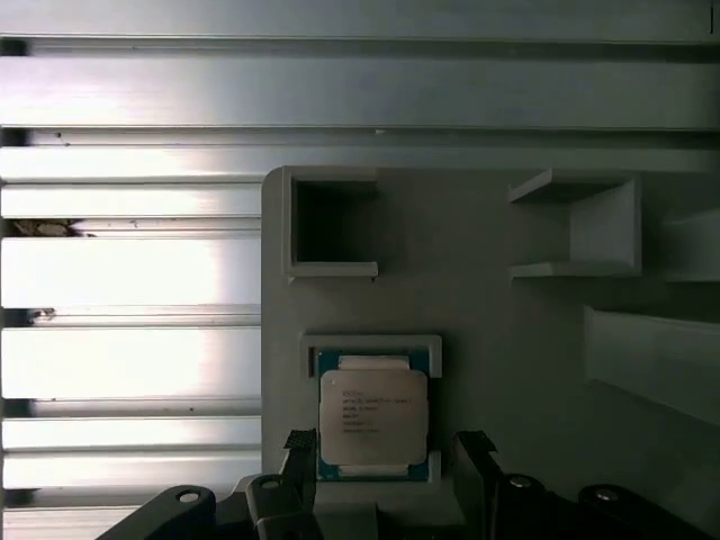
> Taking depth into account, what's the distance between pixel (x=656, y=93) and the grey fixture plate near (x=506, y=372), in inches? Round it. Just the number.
6
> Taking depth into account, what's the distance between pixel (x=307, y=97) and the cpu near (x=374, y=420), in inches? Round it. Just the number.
6
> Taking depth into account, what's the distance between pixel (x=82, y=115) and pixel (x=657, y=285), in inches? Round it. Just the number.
10
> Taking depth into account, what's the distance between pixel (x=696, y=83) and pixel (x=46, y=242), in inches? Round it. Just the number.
12
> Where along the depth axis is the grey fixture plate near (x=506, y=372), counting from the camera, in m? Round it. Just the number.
0.19
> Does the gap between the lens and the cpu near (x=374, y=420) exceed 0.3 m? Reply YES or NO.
NO.
